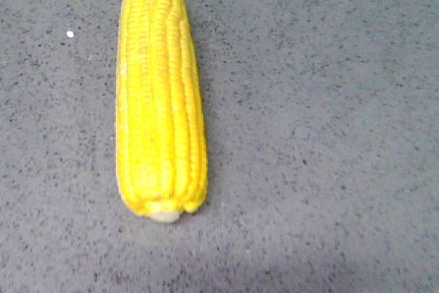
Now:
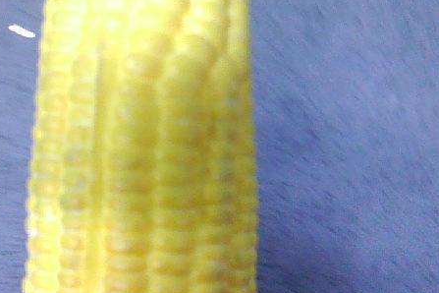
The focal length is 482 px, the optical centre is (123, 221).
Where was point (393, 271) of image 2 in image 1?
[301, 132]
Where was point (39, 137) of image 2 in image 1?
moved
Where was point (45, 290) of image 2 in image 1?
moved
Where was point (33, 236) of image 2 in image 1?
moved
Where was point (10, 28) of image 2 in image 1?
out of view
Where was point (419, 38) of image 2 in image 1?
out of view
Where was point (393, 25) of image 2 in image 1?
out of view
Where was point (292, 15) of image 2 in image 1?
out of view
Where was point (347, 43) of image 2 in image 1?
out of view
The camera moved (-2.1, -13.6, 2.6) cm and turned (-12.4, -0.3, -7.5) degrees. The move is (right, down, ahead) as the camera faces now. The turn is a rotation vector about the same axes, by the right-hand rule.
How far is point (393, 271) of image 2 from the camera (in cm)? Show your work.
Match in image 1: (301, 132)
Lens distortion: small
Corrected for the turn = (301, 132) rotated by (12.4, 0.3, 7.5) degrees = (333, 44)
Disparity in y = 44 − 271 = -227 px
Pixels from centre = 44 − 221 = -177 px
Depth = (focal length × move down − pixels from centre × move ahead) ÷ disparity = (482 × (-13.6) − (-177) × 2.6) ÷ (-227) = (-6555.2 − (-460.2)) ÷ (-227) = -6095 ÷ (-227) = 26.9 cm
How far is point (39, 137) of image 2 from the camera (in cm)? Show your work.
Match in image 1: it moved, so can't triangulate
Depth by eye ≈ 8.6 cm
